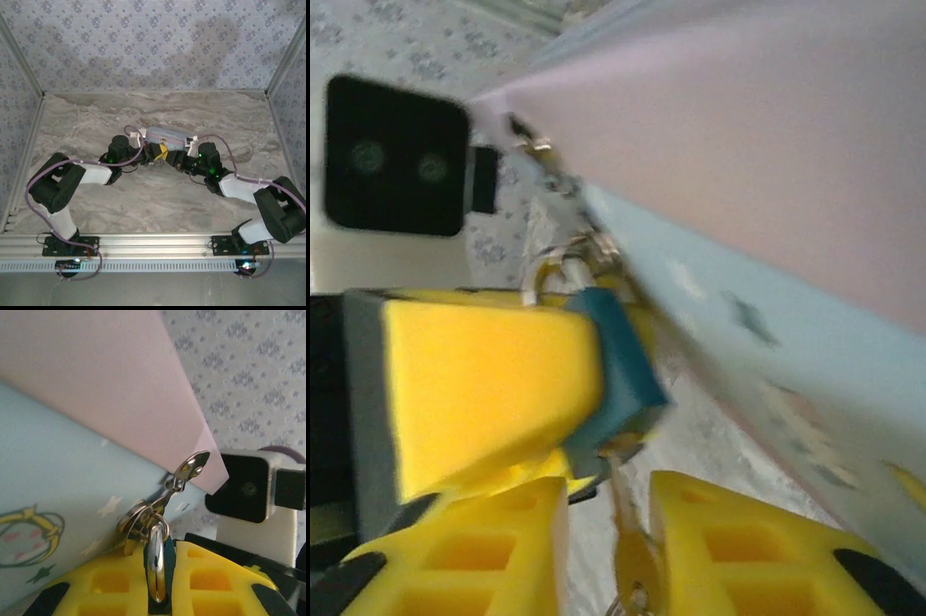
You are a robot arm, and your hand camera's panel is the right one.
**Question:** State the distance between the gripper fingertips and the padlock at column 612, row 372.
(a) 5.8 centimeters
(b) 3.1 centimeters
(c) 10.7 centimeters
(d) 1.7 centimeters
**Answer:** (b)

